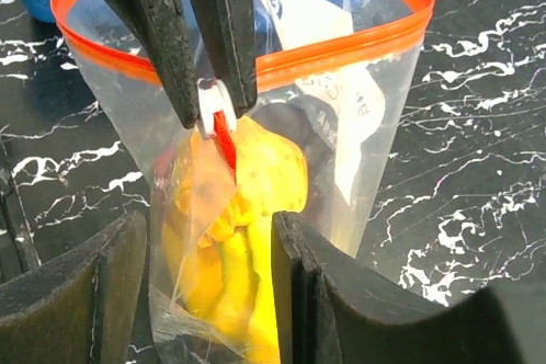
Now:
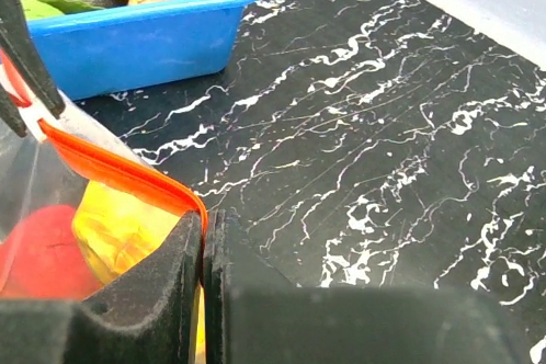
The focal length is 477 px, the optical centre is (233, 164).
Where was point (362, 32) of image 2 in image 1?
[496, 29]
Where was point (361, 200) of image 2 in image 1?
[457, 215]
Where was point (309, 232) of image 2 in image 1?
[392, 235]
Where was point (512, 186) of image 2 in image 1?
out of view
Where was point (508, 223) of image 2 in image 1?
out of view
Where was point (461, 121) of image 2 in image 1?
out of view
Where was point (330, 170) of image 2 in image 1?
[429, 173]
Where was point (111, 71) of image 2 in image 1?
hidden
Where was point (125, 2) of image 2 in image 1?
out of view
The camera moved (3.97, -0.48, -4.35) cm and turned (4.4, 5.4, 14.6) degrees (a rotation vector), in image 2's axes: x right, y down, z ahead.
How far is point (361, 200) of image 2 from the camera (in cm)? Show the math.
Match in image 1: (457, 215)
Lens distortion: small
With the camera's turn undone = (457, 215) rotated by (-4.4, -5.4, -14.6) degrees = (416, 198)
Shift in x = 416 - 361 = 55 px
Pixels from centre = 416 - 233 = 183 px
Depth = (focal length * move right - pixels from centre * move ahead) / shift = (477 * 3.97 - 183 * (-4.35)) / 55 = (1893.69 - (-796.05)) / 55 = 2689.74 / 55 = 48.9 cm
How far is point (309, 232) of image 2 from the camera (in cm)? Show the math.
Match in image 1: (392, 235)
Lens distortion: small
With the camera's turn undone = (392, 235) rotated by (-4.4, -5.4, -14.6) degrees = (362, 234)
Shift in x = 362 - 309 = 53 px
Pixels from centre = 362 - 233 = 129 px
Depth = (focal length * move right - pixels from centre * move ahead) / shift = (477 * 3.97 - 129 * (-4.35)) / 53 = (1893.69 - (-561.15)) / 53 = 2454.84 / 53 = 46.3 cm
